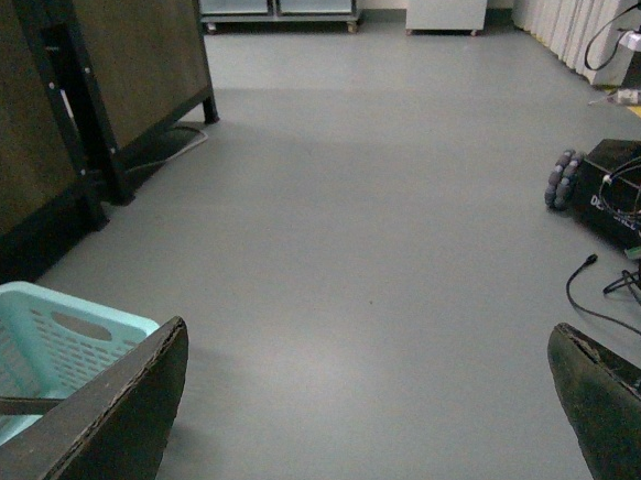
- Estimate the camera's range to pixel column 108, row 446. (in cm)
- 7.1 cm
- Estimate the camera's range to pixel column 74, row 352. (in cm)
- 62.7 cm
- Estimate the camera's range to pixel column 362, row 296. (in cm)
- 88.8 cm
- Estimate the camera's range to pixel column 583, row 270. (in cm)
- 94.4 cm
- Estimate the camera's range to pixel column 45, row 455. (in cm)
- 6.2 cm
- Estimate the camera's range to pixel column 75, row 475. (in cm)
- 6.4 cm
